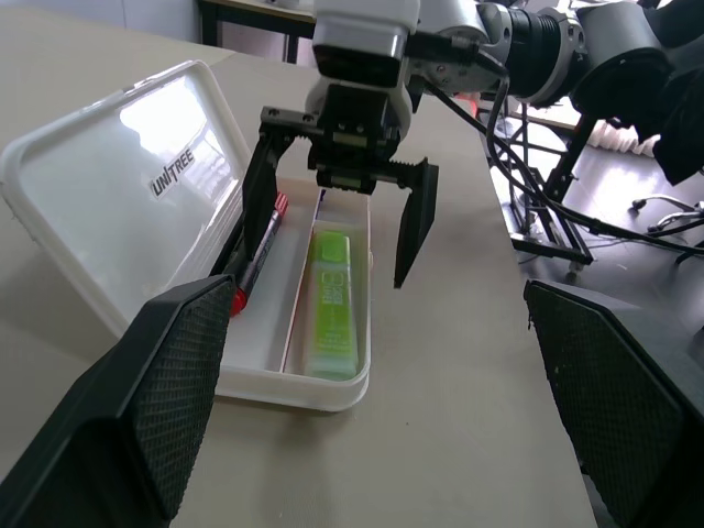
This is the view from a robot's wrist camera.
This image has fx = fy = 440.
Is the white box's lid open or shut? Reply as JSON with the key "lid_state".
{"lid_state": "open"}
Distance of the tray at (329, 381) from the lens? I need it in metres. Tell me briefly.
0.18m or so.
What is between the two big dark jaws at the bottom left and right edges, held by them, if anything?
Nothing is held by them.
How much distance separates the camera from pixel (436, 377)? I need it in metres. Answer in a sentence.
Its depth is about 0.20m.
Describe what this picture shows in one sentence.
A robot gripper reaches over a white plastic box on a pale table, with a red-and-black pen and a green-labelled item at the box, while the dark jaws of another gripper frame the view.
